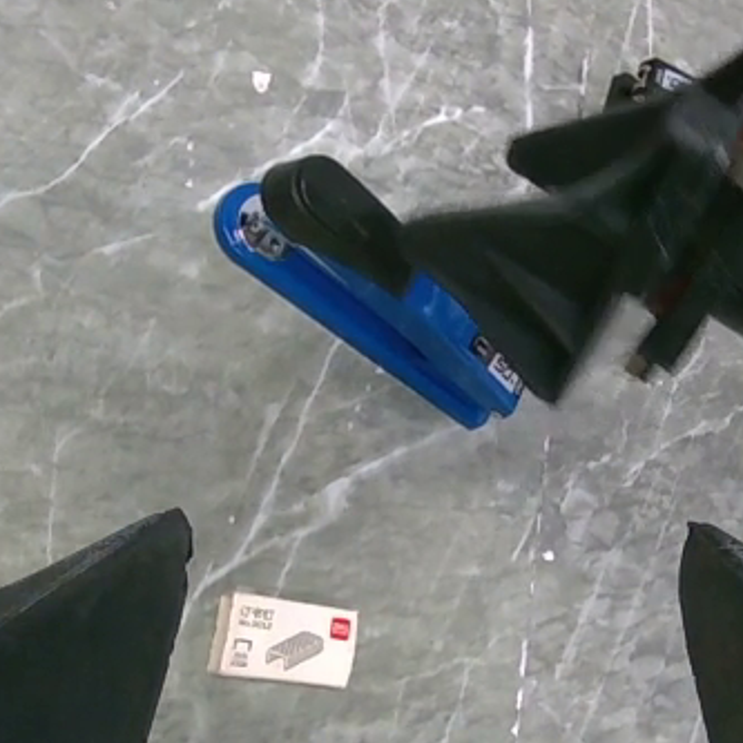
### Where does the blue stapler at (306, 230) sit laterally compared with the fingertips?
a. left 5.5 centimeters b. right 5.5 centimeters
a

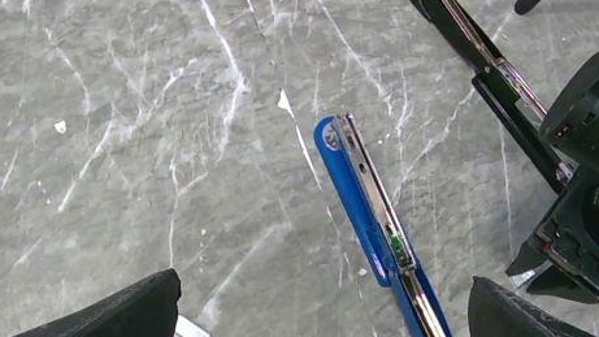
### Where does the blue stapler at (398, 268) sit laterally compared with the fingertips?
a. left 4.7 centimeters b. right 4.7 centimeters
b

